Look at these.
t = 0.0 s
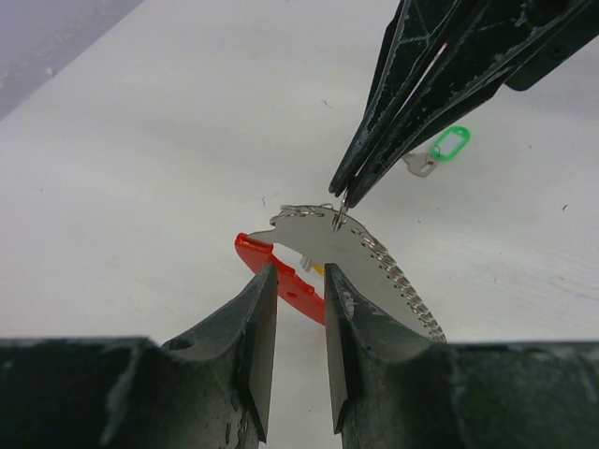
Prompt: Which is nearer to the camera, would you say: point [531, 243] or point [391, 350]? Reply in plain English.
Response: Point [391, 350], it seems.

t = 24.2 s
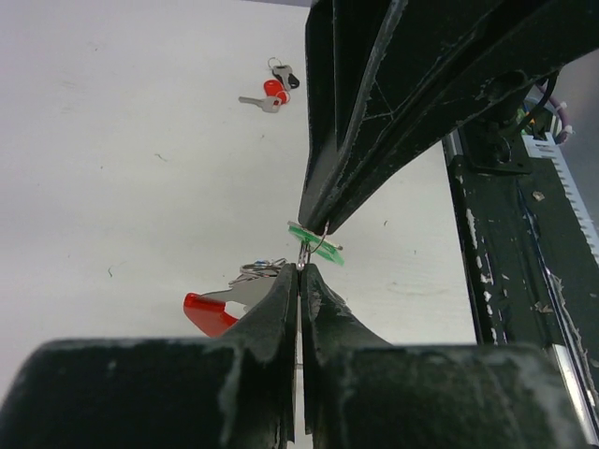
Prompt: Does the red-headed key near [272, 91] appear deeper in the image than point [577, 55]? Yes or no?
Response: yes

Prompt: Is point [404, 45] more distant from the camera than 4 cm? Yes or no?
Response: yes

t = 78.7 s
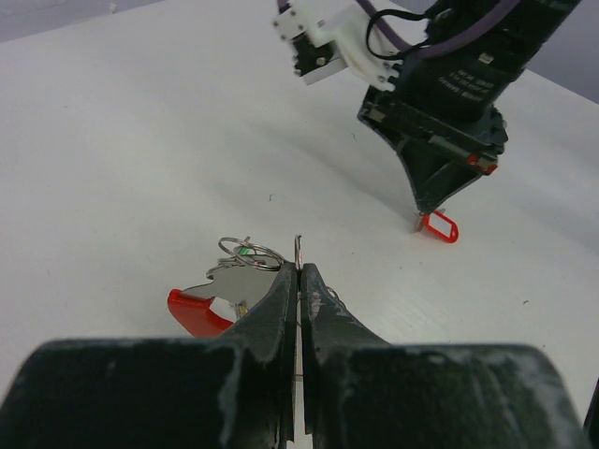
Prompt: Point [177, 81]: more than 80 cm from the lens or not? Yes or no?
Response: no

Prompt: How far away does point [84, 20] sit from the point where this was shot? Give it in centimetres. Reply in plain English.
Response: The depth is 49.4 cm.

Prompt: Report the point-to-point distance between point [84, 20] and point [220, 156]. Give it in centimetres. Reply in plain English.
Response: Just about 32.5 cm.

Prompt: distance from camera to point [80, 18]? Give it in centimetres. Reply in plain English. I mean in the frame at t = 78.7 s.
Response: I'd estimate 49.5 cm.

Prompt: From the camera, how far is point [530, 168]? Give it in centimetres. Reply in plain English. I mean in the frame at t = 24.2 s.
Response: I'd estimate 39.4 cm.

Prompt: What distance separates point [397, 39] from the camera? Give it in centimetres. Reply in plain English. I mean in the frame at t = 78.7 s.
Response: The camera is 23.9 cm from point [397, 39].

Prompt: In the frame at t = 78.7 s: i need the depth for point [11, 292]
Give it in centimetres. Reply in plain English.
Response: I'd say 26.4 cm.

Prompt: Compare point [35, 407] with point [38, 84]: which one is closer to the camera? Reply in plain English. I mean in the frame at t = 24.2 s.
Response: It's point [35, 407].

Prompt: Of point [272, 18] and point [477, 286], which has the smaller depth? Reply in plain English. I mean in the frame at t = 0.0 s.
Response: Point [477, 286] is closer to the camera.

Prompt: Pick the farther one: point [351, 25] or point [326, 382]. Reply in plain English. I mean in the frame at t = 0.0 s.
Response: Point [351, 25] sits farther back.

